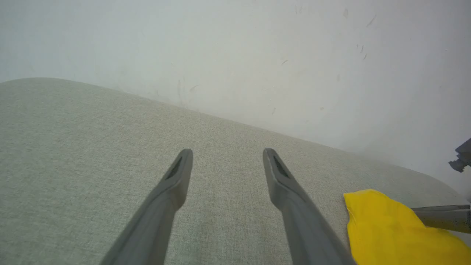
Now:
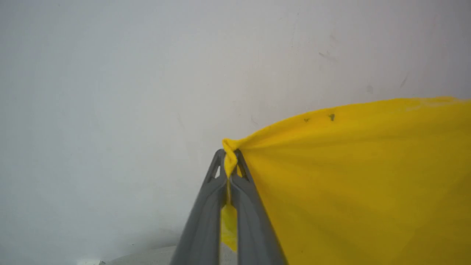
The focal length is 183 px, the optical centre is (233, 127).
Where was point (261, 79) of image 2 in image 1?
out of view
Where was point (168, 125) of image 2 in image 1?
out of view
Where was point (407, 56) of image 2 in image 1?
out of view
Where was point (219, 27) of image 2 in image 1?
out of view
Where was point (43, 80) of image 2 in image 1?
out of view
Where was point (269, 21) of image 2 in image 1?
out of view
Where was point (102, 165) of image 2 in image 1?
out of view
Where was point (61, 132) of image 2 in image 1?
out of view
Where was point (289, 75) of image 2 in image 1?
out of view
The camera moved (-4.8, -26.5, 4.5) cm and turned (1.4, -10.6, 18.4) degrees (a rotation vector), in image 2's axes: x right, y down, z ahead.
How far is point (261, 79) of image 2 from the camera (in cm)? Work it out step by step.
Same point in image 1: out of view, so can't triangulate
Depth ≈ 28.2 cm
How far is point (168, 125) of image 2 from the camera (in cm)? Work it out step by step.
Same point in image 1: out of view, so can't triangulate
Depth ≈ 32.7 cm
